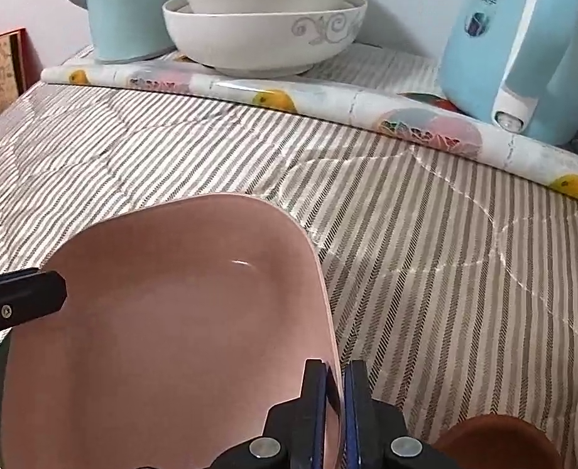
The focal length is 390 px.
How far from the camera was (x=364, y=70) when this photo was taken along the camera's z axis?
14.60 inches

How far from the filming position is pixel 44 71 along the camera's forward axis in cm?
39.5

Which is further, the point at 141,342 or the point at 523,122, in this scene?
the point at 523,122

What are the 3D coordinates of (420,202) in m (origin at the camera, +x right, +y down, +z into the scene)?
(0.087, -0.022, 0.248)

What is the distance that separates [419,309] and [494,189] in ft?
0.412

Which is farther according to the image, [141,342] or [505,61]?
[505,61]

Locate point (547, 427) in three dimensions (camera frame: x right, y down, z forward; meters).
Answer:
(0.132, 0.098, 0.148)

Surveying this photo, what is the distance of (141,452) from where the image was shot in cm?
14.2

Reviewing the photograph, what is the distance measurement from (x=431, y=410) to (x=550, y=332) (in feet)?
0.306

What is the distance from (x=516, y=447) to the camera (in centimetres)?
12.5

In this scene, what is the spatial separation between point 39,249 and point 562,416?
34.6 cm

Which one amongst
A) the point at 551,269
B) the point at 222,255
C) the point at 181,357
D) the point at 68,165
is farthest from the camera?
the point at 68,165

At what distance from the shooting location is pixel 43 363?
0.145 m

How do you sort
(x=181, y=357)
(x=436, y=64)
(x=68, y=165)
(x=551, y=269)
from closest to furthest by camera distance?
(x=181, y=357) → (x=551, y=269) → (x=68, y=165) → (x=436, y=64)

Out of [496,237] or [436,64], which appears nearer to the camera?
[496,237]

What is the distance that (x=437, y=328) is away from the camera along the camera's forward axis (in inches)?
7.49

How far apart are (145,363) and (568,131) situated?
0.361 m

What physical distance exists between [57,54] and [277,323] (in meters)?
0.750

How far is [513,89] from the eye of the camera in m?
0.240

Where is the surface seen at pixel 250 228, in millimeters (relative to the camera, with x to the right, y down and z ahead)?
(-18, -3, 179)

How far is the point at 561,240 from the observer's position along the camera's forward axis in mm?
226

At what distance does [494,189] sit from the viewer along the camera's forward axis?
0.843 feet

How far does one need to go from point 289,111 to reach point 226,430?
24.4cm
